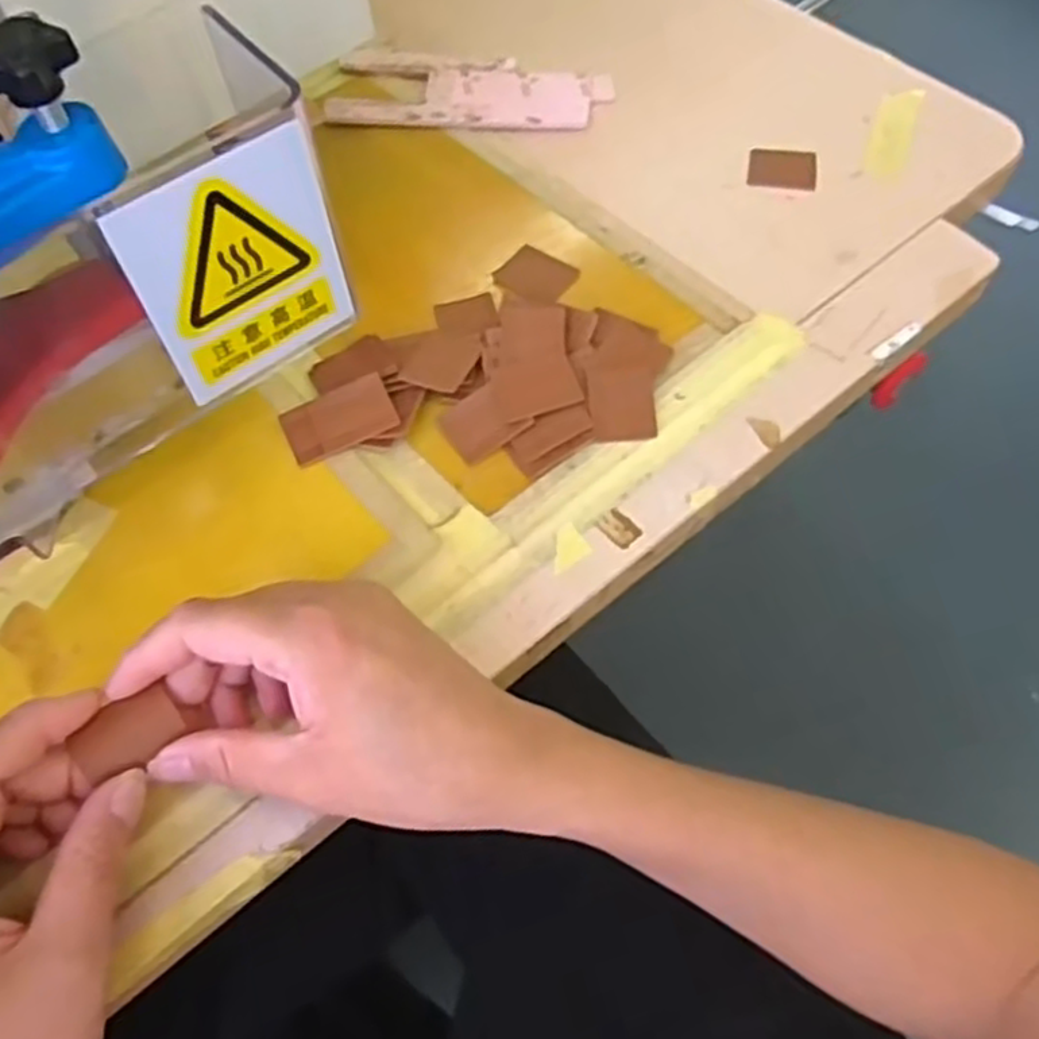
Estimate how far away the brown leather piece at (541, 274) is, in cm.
49.5
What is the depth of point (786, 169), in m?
0.53
